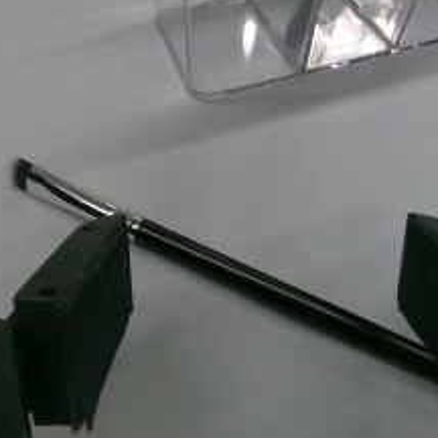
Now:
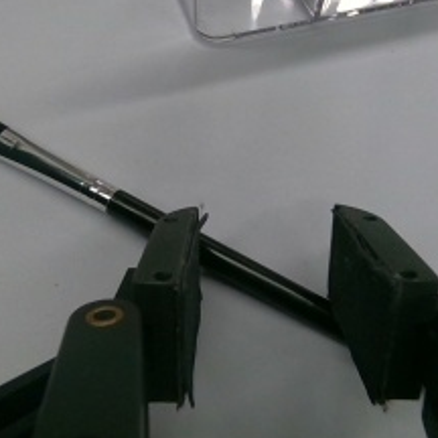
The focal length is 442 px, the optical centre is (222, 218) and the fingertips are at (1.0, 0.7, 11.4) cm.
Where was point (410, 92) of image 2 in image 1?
[394, 137]
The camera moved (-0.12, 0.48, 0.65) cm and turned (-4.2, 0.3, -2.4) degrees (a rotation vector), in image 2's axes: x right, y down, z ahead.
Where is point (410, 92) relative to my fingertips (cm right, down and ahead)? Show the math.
In image 1: (394, 137)
Lens distortion: small
Corrected for the turn = (394, 137) rotated by (4.2, -0.3, 2.4) degrees = (398, 111)
Disparity in y = 111 − 92 = 19 px
Pixels from centre = 111 − 218 = -107 px
Depth = (focal length × move down − pixels from centre × move ahead) ÷ disparity = (442 × 0.48 − (-107) × 0.65) ÷ 19 = (212.16 − (-69.55)) ÷ 19 = 281.71 ÷ 19 = 14.8 cm
Right of the camera = (x − centre x) × depth ÷ focal length = (410 − 222) × 14.8 ÷ 442 = 6.3 cm
Down from the camera = (y − centre y) × depth ÷ focal length = (92 − 218) × 14.8 ÷ 442 = -4.2 cm
From the fingertips = (right, down, depth) − fingertips = (6.3, -4.2, 14.8) − (1.0, 0.7, 11.4) = (5.3, -4.9, 3.4) cm
Would closing now pinch that exact spot? no
